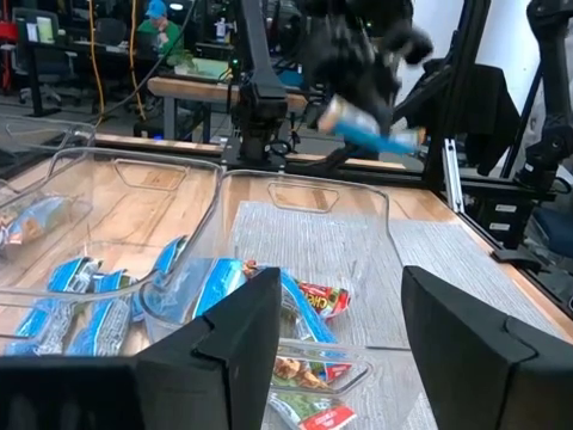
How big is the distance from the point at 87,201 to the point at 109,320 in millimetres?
331

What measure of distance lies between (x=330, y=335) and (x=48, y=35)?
357.8 cm

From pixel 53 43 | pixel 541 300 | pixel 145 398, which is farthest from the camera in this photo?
pixel 53 43

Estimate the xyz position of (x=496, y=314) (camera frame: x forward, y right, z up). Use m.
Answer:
(0.072, 0.040, -0.019)

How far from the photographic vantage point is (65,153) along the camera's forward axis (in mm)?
739

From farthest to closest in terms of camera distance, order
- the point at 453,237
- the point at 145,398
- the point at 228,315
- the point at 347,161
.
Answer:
the point at 347,161 → the point at 453,237 → the point at 228,315 → the point at 145,398

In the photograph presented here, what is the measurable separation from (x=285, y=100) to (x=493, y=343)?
2.102 ft

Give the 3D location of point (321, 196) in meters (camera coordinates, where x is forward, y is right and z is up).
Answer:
(0.672, 0.062, 0.032)

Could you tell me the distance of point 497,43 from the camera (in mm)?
3019

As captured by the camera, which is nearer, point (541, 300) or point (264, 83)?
point (541, 300)

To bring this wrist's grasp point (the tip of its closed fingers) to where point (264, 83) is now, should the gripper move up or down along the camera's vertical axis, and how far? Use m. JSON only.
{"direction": "up", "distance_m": 0.243}

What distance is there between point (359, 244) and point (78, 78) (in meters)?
3.763

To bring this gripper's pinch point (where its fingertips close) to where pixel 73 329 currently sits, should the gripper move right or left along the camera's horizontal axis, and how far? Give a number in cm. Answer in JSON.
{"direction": "left", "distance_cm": 18.0}

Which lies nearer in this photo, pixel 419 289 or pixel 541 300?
pixel 419 289

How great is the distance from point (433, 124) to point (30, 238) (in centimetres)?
67.4

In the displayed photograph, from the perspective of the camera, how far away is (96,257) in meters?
0.432

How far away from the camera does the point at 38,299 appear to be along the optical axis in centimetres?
31.8

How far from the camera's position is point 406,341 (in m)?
0.345

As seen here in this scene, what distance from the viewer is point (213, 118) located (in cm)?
340.2

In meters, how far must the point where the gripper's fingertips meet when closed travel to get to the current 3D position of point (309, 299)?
0.244

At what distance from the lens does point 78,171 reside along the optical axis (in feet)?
2.215

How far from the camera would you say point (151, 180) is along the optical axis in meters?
0.680

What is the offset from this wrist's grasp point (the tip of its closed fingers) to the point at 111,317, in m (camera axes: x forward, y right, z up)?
(0.197, -0.152, -0.059)

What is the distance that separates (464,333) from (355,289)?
0.355 metres

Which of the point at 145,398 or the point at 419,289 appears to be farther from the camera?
the point at 419,289

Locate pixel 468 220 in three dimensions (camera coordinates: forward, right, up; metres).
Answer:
(0.645, 0.313, -0.009)

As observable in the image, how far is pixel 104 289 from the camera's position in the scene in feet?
1.124
